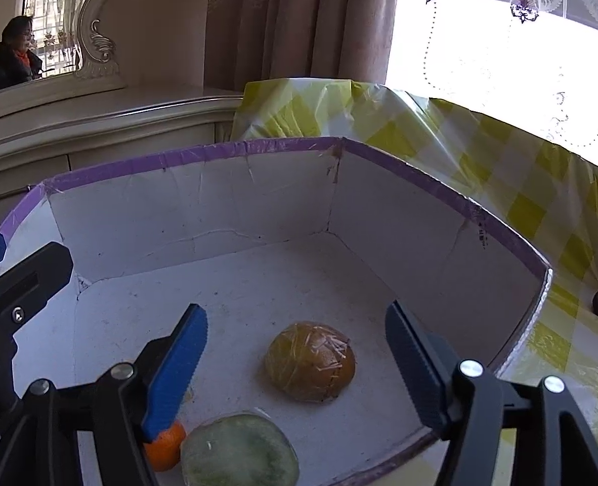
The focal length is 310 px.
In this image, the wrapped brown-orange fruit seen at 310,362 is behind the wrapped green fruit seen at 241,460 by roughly 6.4 centimetres.
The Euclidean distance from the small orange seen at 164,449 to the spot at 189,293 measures 15.8 centimetres.
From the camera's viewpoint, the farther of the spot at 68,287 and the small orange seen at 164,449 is the spot at 68,287.
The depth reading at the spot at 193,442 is 13.4 centimetres.
